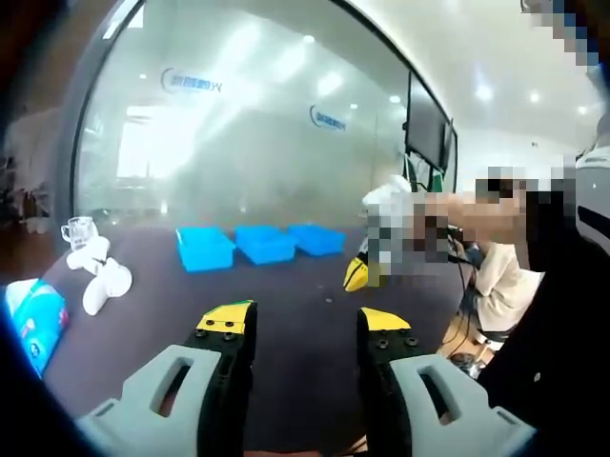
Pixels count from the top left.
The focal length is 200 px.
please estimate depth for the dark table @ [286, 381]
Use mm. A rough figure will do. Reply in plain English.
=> The dark table @ [286, 381] has a depth from the camera of 159 millimetres.
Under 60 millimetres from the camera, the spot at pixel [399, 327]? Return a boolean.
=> false
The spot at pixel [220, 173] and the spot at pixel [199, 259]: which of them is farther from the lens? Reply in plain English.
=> Out of the spot at pixel [220, 173] and the spot at pixel [199, 259], the one further from the camera is the spot at pixel [220, 173].
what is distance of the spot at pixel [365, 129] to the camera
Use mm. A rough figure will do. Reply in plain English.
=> The range from the camera to the spot at pixel [365, 129] is 1073 millimetres.
